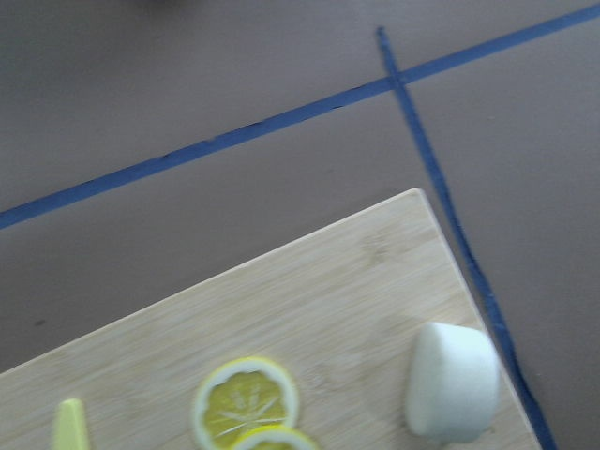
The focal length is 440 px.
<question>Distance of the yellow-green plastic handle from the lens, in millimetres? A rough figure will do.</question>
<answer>roughly 240 mm</answer>
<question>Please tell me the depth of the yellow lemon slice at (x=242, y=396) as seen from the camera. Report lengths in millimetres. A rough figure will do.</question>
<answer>roughly 250 mm</answer>
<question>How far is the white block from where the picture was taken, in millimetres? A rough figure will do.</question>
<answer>roughly 225 mm</answer>
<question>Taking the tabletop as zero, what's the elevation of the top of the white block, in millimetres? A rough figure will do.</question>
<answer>roughly 56 mm</answer>
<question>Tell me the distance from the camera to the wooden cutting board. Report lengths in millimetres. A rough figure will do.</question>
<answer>roughly 265 mm</answer>
